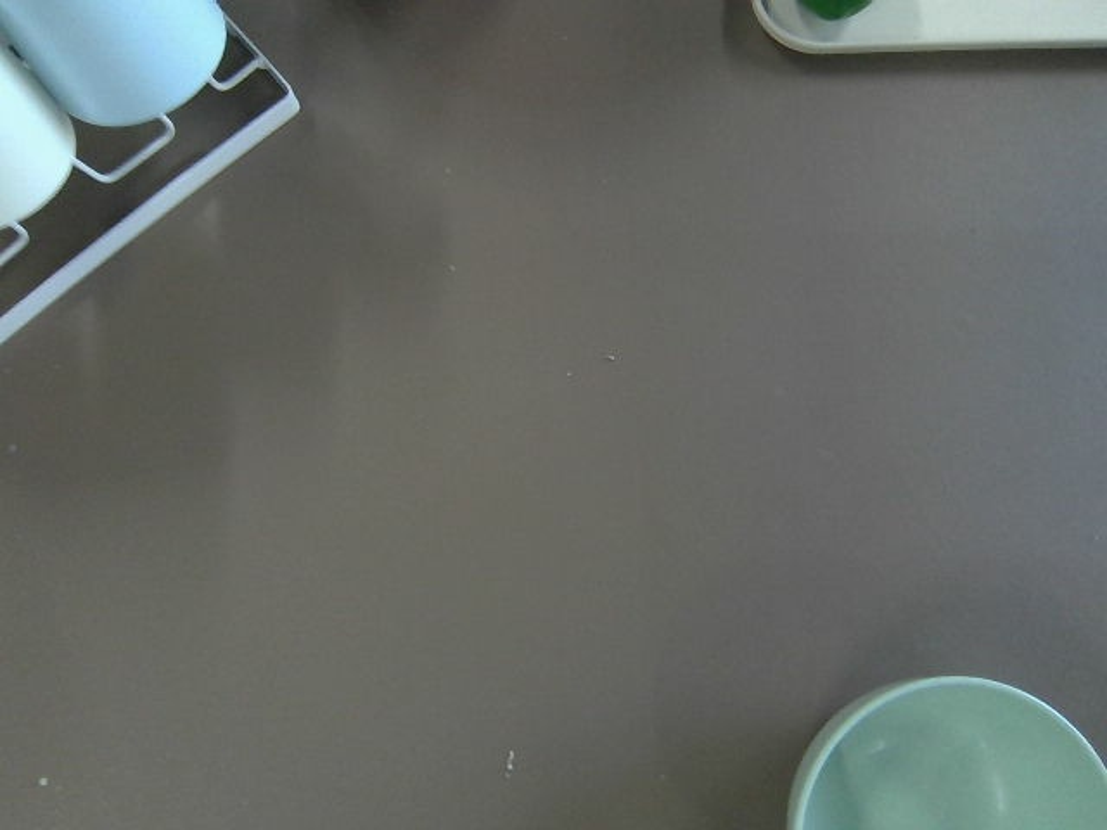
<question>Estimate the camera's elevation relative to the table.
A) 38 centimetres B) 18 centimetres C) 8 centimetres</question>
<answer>A) 38 centimetres</answer>
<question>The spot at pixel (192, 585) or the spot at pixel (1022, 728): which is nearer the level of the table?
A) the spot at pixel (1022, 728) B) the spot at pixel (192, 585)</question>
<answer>B) the spot at pixel (192, 585)</answer>
